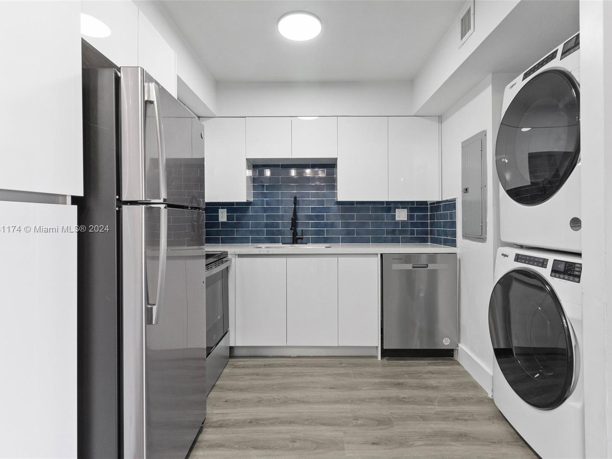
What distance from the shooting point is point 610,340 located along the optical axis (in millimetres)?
1118

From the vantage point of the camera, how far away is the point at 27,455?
0.86 metres

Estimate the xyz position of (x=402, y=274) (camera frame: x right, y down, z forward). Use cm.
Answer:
(79, 37, 291)

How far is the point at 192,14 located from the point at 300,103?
1264mm

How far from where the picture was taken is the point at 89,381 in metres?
1.24

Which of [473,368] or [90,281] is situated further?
[473,368]

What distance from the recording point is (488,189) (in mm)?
2281

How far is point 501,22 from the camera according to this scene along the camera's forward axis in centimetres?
166

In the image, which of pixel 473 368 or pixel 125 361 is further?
pixel 473 368

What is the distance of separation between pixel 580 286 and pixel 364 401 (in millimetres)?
1418

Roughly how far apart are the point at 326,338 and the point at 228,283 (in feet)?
3.11

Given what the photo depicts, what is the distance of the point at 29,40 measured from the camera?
2.83 ft

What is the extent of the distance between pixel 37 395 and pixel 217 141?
8.98 feet

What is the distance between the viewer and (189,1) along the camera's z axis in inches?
81.8

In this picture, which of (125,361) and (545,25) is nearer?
(125,361)

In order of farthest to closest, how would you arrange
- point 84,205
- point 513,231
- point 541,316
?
point 513,231 > point 541,316 > point 84,205

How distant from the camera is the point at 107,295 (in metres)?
1.23

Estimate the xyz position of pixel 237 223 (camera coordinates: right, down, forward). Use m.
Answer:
(-0.69, -0.06, 3.65)

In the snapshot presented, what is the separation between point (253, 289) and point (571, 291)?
88.4 inches

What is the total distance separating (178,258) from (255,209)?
2.17 metres

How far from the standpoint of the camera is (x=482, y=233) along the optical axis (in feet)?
7.80

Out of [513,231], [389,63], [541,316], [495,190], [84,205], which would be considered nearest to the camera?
[84,205]

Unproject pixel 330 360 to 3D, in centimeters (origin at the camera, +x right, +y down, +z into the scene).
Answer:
(20, 108, 296)
